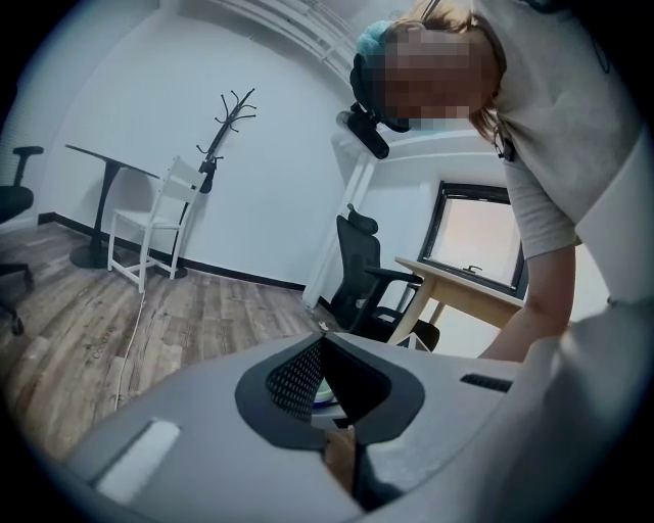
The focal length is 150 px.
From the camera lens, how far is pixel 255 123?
1190 millimetres

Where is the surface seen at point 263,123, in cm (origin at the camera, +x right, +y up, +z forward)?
(-62.7, 136.3, 122.7)

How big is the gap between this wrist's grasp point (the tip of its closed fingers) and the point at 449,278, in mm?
443

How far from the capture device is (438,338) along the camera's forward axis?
69.8 cm

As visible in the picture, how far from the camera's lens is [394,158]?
1572 mm

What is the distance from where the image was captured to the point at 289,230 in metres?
1.75

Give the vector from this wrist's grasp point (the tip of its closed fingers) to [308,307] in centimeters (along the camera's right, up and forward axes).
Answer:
(-18.8, -51.8, 152.9)

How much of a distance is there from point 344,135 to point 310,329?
217.8cm

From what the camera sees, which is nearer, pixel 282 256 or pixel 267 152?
pixel 267 152

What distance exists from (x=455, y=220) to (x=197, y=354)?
216.6 centimetres

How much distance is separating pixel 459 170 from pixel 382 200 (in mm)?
836

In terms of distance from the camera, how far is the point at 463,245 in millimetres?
1142

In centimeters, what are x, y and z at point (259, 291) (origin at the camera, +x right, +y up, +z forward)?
(-68.3, -37.2, 152.1)

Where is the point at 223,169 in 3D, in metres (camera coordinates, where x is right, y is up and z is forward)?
(-0.948, 0.818, 1.184)

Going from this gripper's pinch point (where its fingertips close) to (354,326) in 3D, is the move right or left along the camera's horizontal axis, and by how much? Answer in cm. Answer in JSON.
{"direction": "right", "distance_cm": 12.2}

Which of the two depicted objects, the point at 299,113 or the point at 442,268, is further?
the point at 299,113

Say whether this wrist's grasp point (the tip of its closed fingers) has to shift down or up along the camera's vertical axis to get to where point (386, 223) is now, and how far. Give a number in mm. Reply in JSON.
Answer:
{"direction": "up", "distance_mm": 386}

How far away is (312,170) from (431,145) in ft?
4.36

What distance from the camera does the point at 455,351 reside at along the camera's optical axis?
0.93 meters

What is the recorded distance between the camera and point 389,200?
1508 mm

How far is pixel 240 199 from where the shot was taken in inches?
53.84

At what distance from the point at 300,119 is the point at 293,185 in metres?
0.81

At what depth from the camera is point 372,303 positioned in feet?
2.03

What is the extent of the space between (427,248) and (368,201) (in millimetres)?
847

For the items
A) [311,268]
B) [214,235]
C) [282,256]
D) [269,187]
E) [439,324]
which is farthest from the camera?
[311,268]

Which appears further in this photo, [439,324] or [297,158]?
[297,158]

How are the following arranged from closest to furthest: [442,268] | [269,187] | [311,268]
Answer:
[442,268]
[269,187]
[311,268]
